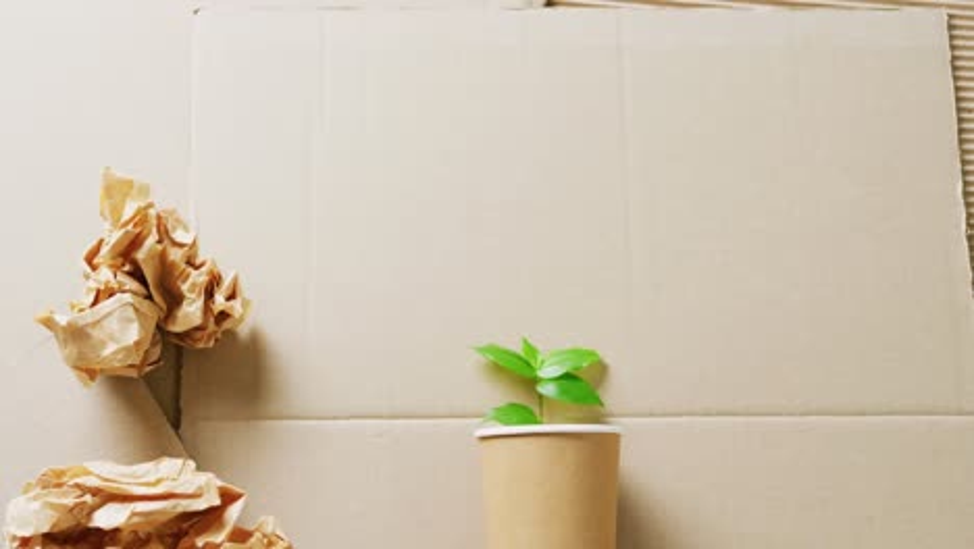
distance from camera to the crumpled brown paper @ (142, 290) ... 1.077 meters
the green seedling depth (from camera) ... 1.112 meters
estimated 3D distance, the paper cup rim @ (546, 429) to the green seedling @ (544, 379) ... 0.090 meters
